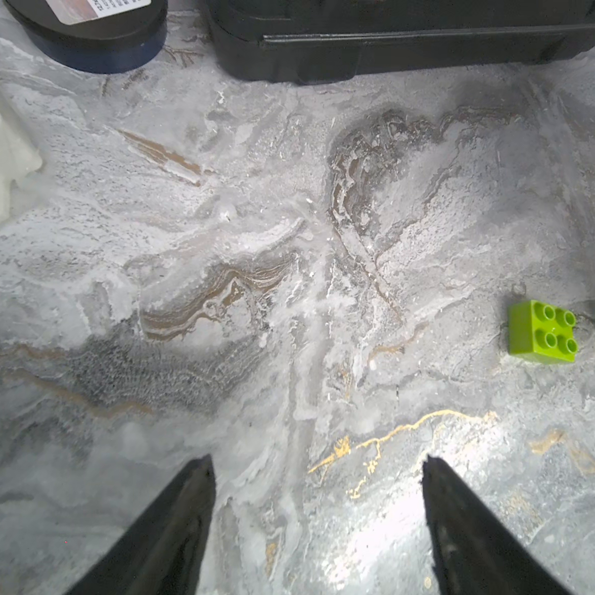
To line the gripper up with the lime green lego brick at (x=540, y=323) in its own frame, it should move 135 mm right and 24 mm down.
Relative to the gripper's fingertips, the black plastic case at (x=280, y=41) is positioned 20 mm left, 116 mm up and 156 mm forward.
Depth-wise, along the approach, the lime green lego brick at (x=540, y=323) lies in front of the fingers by 113 mm.
